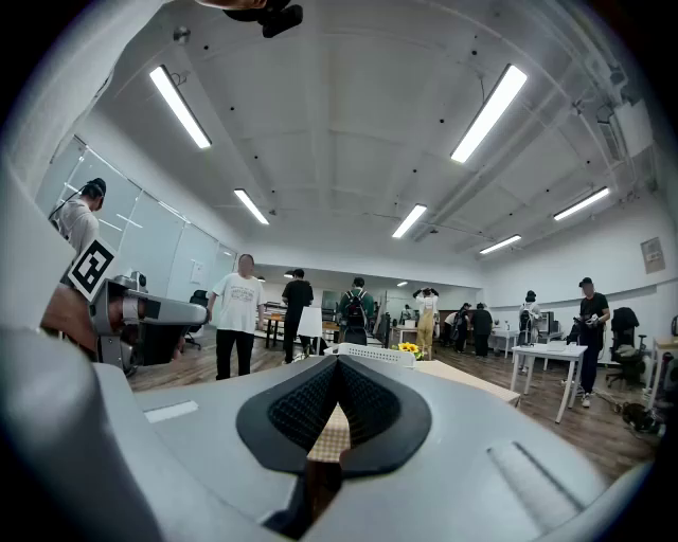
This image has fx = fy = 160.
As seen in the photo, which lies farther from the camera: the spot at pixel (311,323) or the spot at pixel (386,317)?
The spot at pixel (386,317).
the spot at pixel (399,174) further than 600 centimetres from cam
No.
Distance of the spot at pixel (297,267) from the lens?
413 centimetres.
